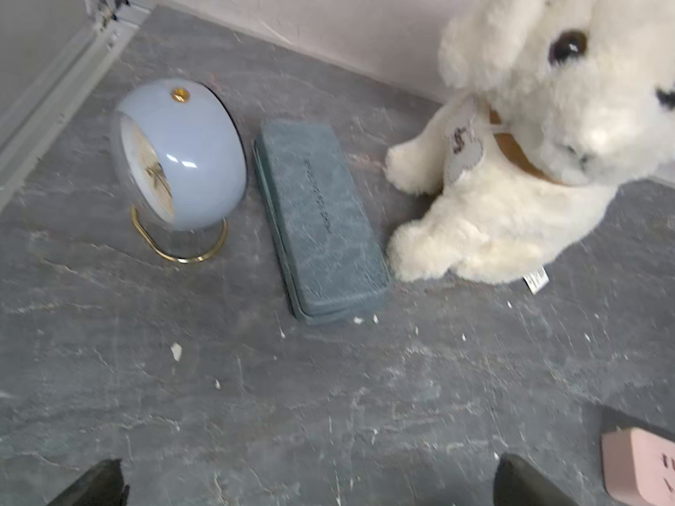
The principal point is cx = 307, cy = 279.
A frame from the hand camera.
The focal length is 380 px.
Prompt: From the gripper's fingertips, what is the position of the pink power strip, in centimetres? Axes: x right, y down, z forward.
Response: [23.3, 7.9, 15.4]

